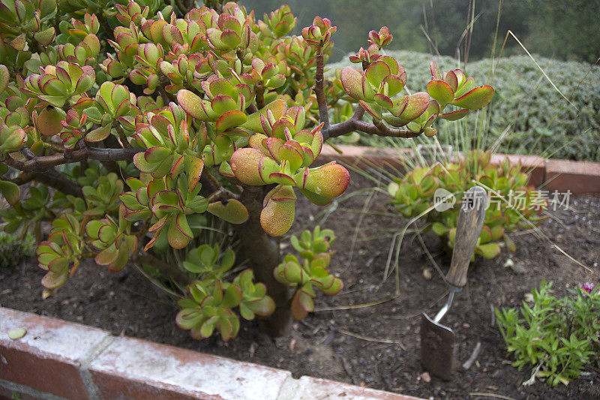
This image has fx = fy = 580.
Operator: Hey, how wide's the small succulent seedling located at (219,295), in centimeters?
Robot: 12.3 cm.
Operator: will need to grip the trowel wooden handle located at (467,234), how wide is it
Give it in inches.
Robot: 1.2 in.
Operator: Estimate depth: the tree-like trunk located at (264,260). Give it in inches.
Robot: 31.7 in.
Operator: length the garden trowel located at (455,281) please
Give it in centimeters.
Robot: 26.1 cm.
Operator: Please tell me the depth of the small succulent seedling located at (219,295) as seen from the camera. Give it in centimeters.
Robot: 74.9 cm.
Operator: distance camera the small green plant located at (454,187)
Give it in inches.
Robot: 37.0 in.
